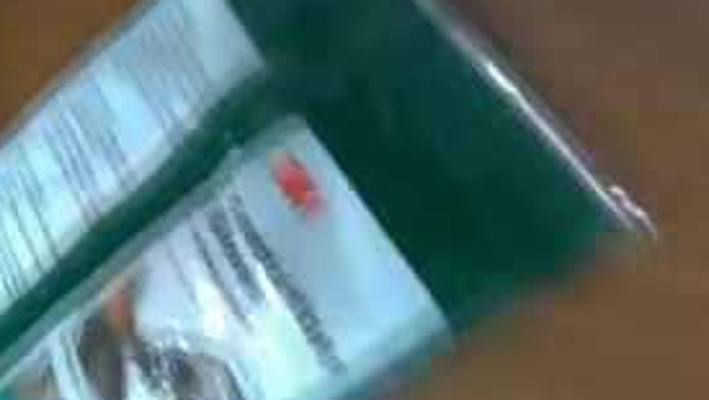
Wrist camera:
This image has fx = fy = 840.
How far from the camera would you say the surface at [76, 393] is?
0.220 m.
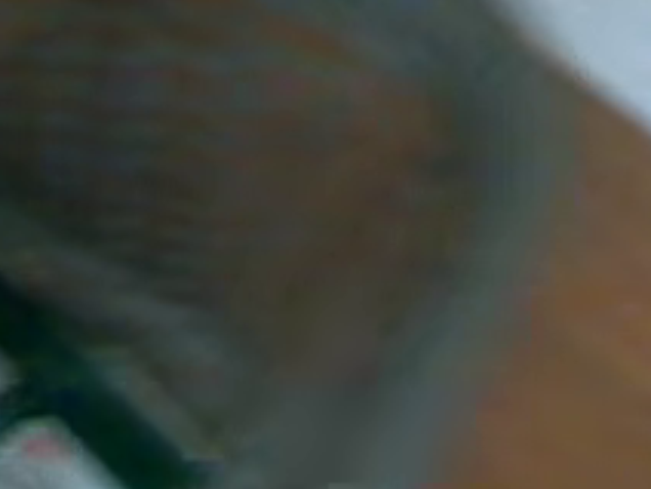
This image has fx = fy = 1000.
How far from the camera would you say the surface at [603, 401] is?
0.560 m.
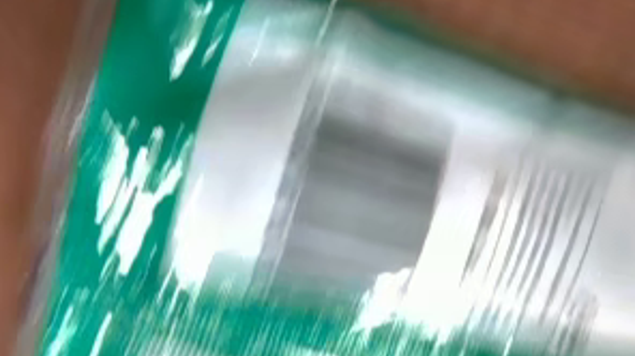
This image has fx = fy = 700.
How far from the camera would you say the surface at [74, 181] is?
0.136 m.
